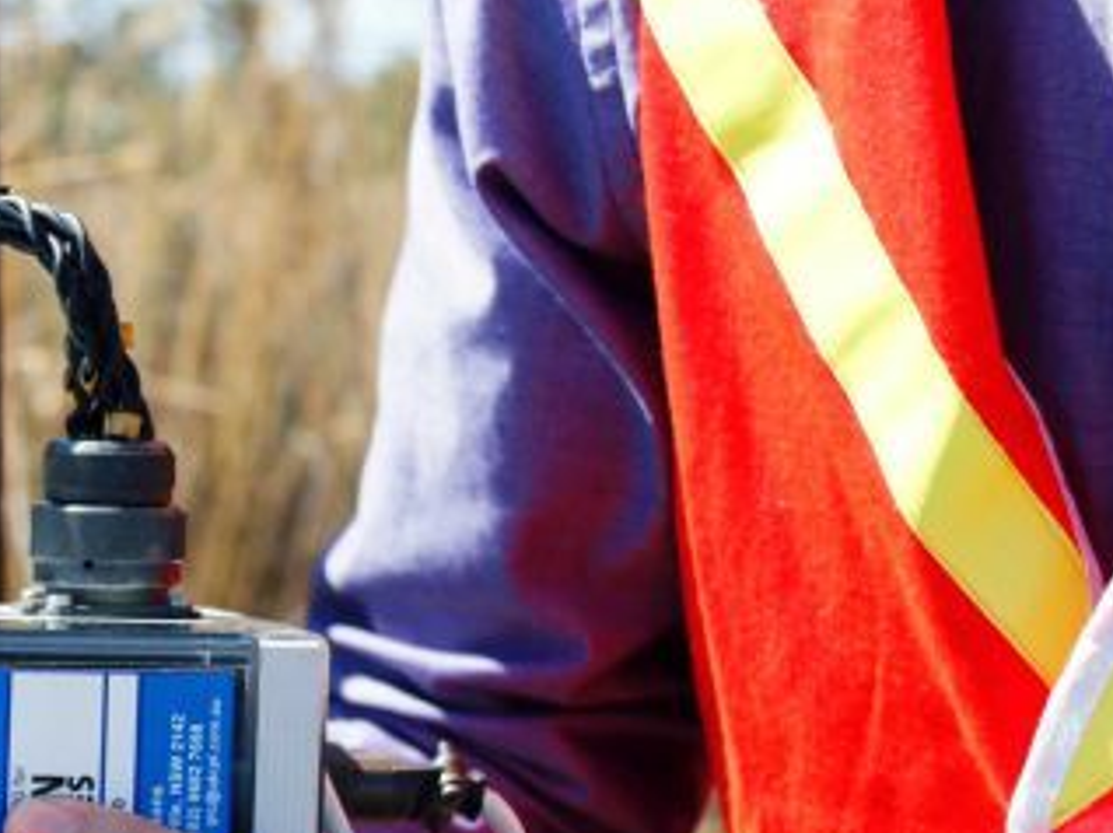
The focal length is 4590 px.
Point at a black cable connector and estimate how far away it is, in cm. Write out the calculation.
Position in the image: (106, 530)
Endpoints: (106, 439), (110, 610)
Size in the image = √((110 − 106)² + (610 − 439)²) = 171 px
Actual size ≈ 3.0 cm
Depth = focal length × actual size ÷ size in the image = 4590 × 3.0 ÷ 171 = 80.5 cm
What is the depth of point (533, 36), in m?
0.93
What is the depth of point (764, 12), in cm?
87.3
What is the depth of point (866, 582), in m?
0.87
